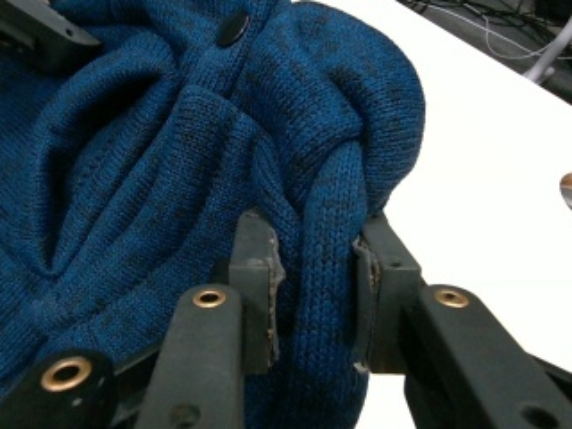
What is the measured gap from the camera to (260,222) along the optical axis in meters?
0.092

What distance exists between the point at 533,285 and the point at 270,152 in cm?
19.2

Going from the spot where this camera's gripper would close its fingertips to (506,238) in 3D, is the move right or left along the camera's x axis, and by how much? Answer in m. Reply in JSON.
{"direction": "right", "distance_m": 0.123}

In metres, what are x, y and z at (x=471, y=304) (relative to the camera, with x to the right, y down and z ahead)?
(0.032, 0.016, 0.068)

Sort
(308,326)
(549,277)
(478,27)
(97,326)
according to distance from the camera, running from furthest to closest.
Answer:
(478,27) > (549,277) > (97,326) > (308,326)

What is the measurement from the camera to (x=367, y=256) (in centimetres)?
7.8

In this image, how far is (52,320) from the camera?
0.120 meters

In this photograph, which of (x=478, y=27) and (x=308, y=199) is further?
(x=478, y=27)

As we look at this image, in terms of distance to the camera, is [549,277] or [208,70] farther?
[549,277]

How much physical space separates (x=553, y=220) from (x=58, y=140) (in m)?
0.270

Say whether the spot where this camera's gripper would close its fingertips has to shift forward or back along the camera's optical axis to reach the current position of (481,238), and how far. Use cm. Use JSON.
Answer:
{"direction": "forward", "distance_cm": 11.4}

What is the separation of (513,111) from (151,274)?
11.72 inches

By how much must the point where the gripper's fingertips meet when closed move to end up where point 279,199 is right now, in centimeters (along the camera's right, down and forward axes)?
(-0.7, -1.0, -2.1)

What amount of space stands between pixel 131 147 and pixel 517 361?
4.42 inches

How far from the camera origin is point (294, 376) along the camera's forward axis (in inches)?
3.32

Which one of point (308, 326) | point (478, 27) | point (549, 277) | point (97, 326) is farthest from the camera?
point (478, 27)

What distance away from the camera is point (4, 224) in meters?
0.145

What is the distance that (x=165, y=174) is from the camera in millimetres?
109

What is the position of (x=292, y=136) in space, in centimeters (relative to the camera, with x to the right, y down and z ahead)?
(0.1, -1.8, 8.8)

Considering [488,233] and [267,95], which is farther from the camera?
[488,233]

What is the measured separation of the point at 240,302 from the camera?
0.067 m

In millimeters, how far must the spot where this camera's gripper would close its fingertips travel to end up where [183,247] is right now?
36

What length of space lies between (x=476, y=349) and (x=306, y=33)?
78 millimetres

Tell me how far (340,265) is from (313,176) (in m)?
0.021

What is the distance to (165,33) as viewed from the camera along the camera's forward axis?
0.122 m

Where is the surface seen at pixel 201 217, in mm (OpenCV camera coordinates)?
(-25, 1, 112)

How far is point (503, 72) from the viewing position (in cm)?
32.9
